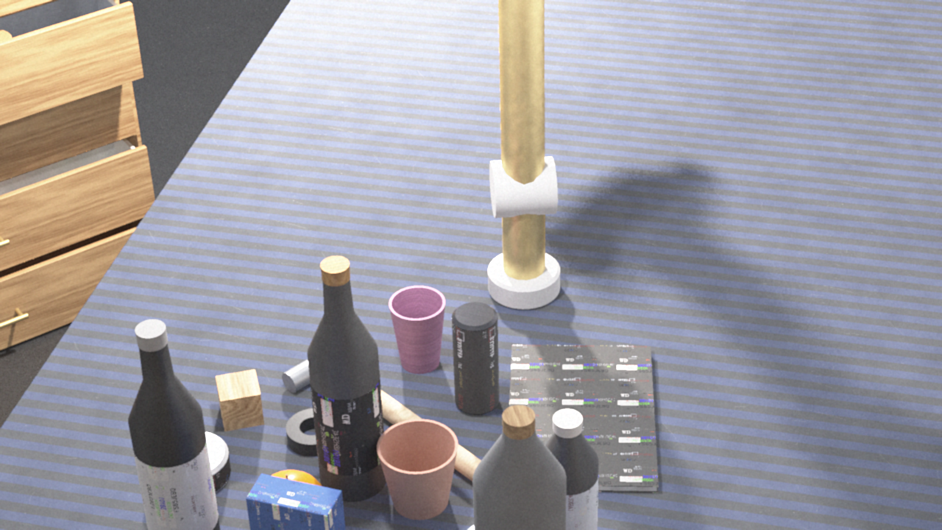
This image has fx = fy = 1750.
What depth would a depth sensor at the camera report for the bottle at (170,442)? Answer in a sentence.
=> From the lens, the bottle at (170,442) is about 1.77 m away.
What depth would a depth sensor at the camera report for the cube at (240,400)? Answer in a sentence.
=> From the lens, the cube at (240,400) is about 2.04 m away.
What depth would a depth sensor at the camera report for the can at (475,358)? Answer in a sentence.
=> From the lens, the can at (475,358) is about 2.01 m away.
What depth would a depth sensor at the camera report for the cup at (418,456)? Answer in a sentence.
=> From the lens, the cup at (418,456) is about 1.96 m away.
